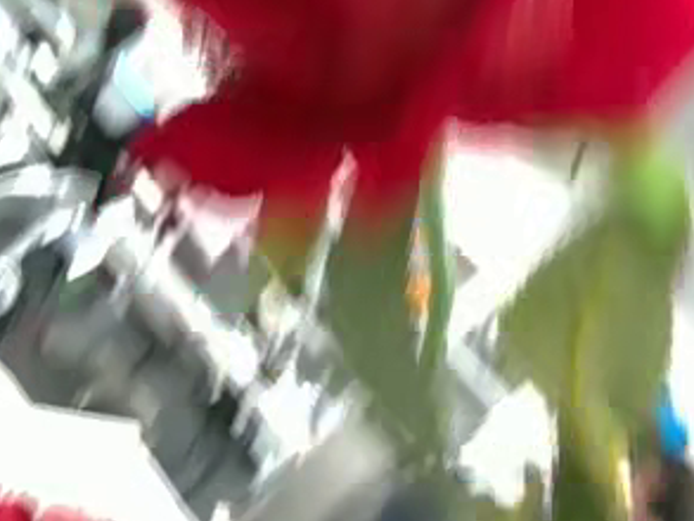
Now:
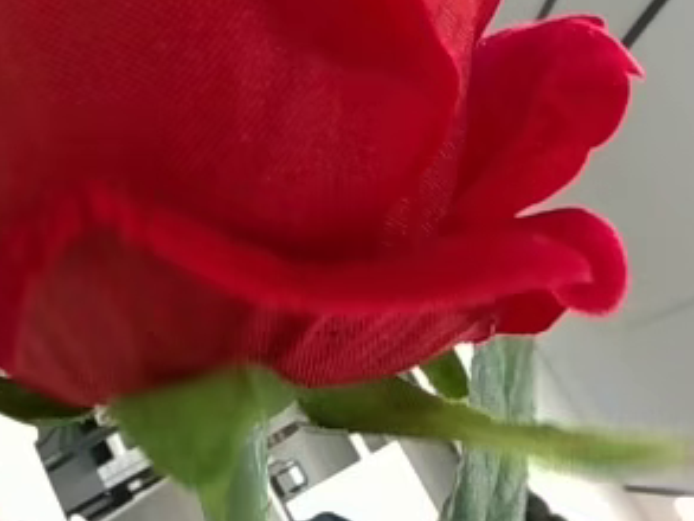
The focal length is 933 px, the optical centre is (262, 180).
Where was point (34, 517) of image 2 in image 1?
[147, 515]
